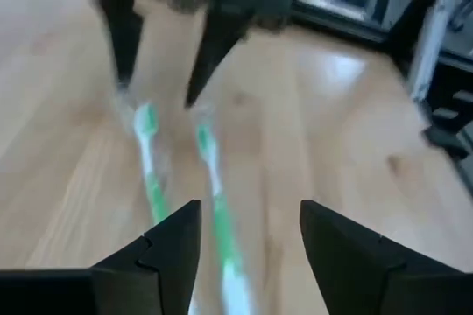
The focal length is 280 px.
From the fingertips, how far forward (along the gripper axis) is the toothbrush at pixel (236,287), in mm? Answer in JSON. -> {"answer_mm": 42}
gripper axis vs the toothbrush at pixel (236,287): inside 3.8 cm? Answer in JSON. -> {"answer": false}
